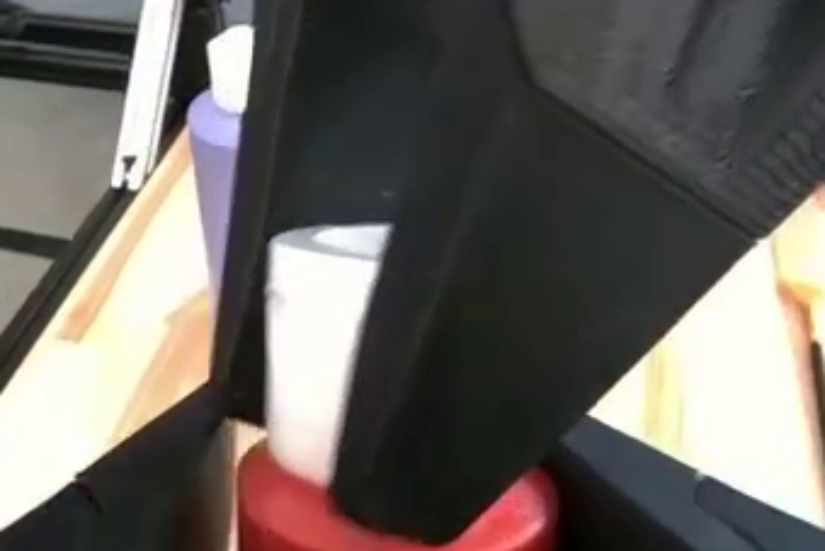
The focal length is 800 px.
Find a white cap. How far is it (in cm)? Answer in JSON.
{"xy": [234, 44], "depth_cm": 29.2}
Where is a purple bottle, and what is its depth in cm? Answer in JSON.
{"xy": [217, 110], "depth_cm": 30.4}
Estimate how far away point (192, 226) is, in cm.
47.2
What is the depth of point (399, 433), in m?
0.060
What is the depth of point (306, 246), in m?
0.074
